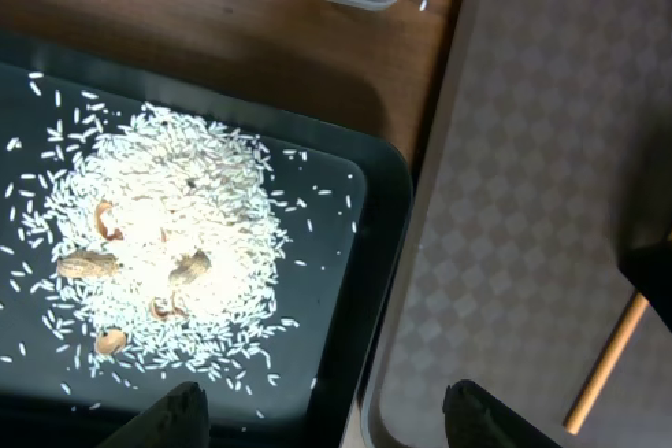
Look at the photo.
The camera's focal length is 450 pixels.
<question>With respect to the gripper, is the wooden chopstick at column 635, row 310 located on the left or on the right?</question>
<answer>right</answer>
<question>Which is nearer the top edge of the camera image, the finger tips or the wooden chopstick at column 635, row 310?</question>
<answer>the wooden chopstick at column 635, row 310</answer>
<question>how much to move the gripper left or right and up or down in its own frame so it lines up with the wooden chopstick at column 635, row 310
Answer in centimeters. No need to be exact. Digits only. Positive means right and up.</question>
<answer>(20, -8)</answer>
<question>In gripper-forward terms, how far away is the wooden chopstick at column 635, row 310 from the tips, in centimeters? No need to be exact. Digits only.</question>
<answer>16</answer>
